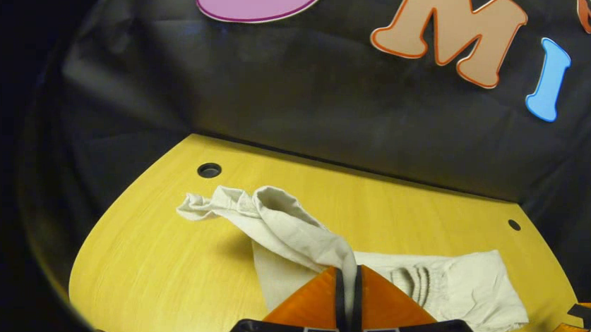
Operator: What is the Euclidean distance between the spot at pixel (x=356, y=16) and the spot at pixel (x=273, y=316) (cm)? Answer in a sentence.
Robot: A straight line from the spot at pixel (x=356, y=16) to the spot at pixel (x=273, y=316) would be 49.5 centimetres long.
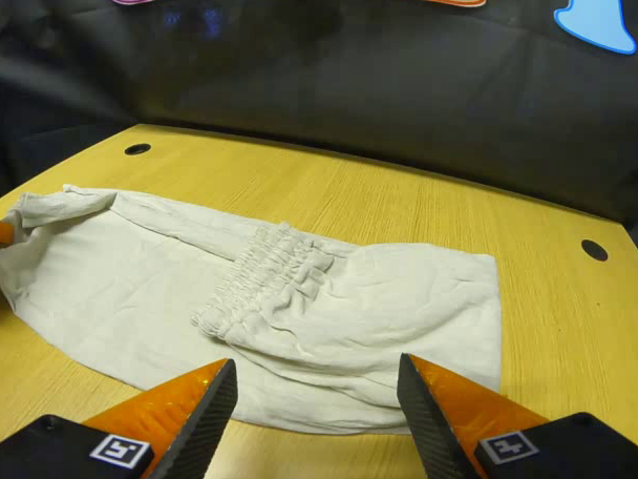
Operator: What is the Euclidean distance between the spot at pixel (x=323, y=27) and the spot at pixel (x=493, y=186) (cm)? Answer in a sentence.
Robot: A straight line from the spot at pixel (x=323, y=27) to the spot at pixel (x=493, y=186) would be 39.7 centimetres long.
